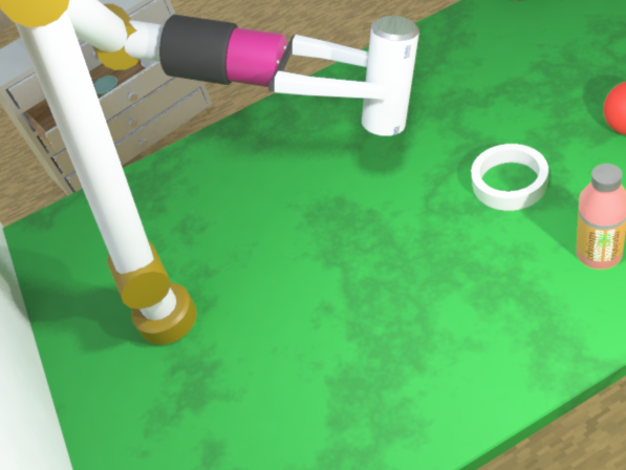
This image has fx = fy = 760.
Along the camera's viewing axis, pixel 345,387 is 85.2 centimetres out.
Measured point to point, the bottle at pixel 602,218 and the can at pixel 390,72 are 28.0 centimetres apart.
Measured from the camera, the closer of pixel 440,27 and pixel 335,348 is pixel 335,348.
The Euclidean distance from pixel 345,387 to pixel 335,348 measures 5.3 centimetres.
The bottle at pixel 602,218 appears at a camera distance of 81.2 centimetres.
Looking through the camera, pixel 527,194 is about 94.3 centimetres away.
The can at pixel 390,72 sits 84.1 centimetres from the camera.
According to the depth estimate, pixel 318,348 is 89.3 centimetres from the camera.
